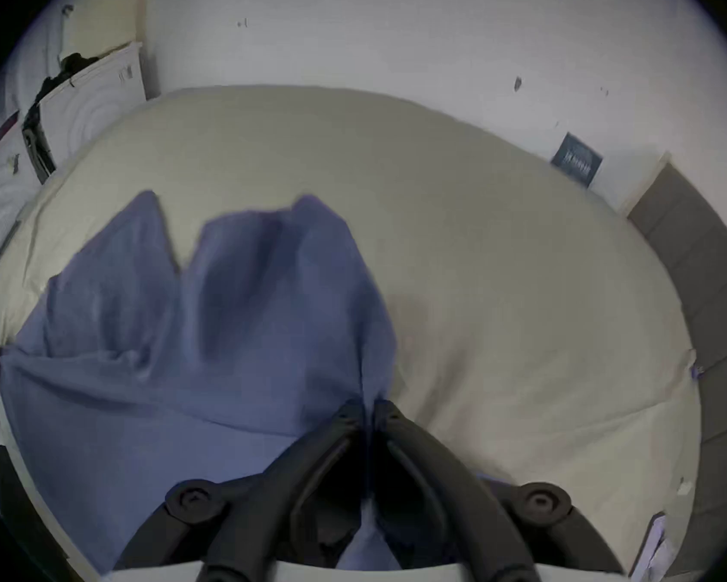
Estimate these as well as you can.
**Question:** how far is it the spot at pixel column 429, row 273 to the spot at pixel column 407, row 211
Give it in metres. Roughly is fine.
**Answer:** 0.09

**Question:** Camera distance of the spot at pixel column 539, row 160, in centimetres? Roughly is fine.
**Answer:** 61

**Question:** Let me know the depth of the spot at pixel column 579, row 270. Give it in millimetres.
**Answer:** 277

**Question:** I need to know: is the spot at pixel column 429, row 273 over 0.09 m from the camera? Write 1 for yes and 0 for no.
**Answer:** 1

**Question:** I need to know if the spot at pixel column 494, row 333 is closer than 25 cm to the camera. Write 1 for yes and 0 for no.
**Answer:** 1

